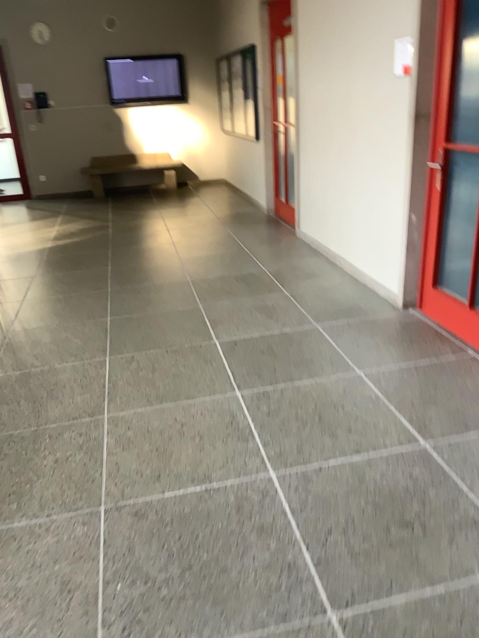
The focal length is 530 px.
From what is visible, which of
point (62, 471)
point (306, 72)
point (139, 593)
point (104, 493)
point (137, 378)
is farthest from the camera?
point (306, 72)

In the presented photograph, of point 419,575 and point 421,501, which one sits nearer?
point 419,575

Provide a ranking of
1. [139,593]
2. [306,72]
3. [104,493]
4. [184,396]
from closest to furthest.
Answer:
[139,593] → [104,493] → [184,396] → [306,72]

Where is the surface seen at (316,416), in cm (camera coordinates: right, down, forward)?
(37, 49, 261)

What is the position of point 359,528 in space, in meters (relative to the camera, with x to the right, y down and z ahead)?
(0.43, 0.76, 1.92)

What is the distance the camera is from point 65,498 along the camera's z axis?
7.10ft

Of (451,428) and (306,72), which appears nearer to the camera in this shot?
(451,428)

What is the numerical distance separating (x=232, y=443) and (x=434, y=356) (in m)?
1.37

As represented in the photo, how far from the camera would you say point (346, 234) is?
14.9 feet

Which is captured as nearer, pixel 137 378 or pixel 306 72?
pixel 137 378

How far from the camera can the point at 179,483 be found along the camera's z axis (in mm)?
2209

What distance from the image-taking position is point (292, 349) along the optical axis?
3297mm

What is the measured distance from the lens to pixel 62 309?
13.7 ft

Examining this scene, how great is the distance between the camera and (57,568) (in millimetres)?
1841

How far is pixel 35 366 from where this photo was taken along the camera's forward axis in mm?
3289

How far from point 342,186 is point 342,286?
90 centimetres

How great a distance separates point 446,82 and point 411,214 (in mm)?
791

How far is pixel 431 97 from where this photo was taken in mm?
3176

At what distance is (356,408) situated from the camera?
8.69ft

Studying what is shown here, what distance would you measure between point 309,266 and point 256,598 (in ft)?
11.3

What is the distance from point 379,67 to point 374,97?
0.19 metres

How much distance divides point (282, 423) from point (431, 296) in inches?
59.3

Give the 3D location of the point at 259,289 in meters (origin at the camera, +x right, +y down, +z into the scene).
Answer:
(0.15, -0.23, 4.32)
